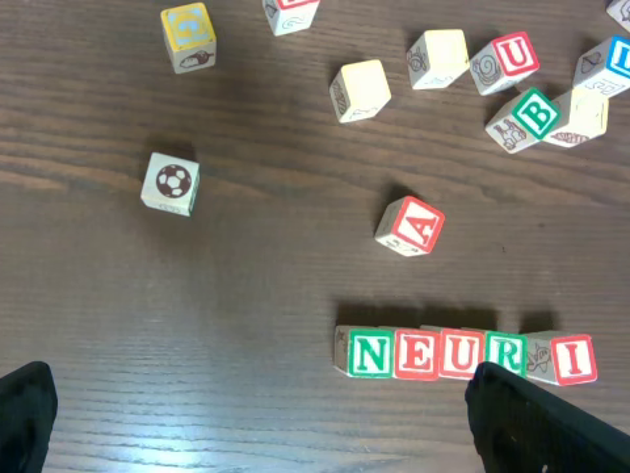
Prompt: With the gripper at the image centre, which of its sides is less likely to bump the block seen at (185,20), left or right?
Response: Right

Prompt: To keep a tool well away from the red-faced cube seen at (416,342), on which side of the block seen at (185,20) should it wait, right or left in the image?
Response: Left

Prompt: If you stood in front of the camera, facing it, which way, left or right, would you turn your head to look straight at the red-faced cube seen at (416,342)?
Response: Left

